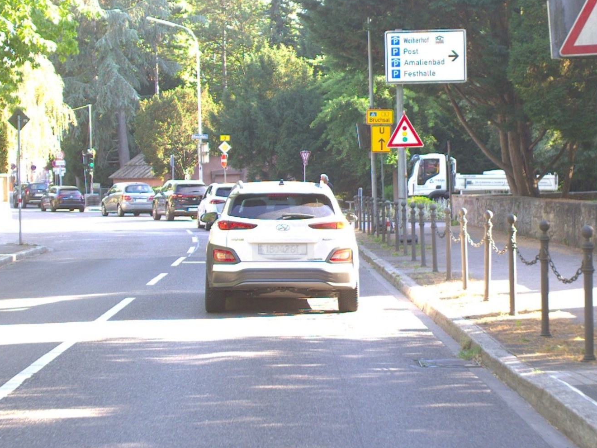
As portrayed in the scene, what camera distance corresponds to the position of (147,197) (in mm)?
70827

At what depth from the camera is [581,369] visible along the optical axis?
11777 millimetres

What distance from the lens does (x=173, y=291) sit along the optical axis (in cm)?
2149

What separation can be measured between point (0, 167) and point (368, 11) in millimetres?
23521

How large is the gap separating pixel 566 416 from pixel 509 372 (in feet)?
9.08

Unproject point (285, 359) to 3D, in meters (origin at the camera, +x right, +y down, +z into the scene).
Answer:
(-0.11, 1.15, 13.26)

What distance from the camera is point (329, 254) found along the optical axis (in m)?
17.8

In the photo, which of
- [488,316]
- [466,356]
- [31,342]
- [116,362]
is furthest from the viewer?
[488,316]

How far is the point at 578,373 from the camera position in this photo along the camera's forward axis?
11489 millimetres

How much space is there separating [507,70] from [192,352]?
29871 millimetres

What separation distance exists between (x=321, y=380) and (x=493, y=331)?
3.44 metres

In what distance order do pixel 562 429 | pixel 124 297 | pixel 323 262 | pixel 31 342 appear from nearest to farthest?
pixel 562 429 → pixel 31 342 → pixel 323 262 → pixel 124 297

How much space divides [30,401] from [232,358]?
9.59 ft

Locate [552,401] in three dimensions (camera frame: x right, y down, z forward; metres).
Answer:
(1.67, 1.16, 10.19)

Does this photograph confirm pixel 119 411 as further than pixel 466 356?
No

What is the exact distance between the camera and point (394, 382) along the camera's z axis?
469 inches

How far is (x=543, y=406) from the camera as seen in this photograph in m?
10.6

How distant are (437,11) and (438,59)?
5463mm

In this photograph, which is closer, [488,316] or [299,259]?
[488,316]

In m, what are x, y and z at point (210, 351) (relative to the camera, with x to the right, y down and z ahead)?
(-0.79, 1.13, 13.89)

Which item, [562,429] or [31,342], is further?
[31,342]

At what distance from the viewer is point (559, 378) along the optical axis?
11031 millimetres

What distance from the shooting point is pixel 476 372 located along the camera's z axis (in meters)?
12.7
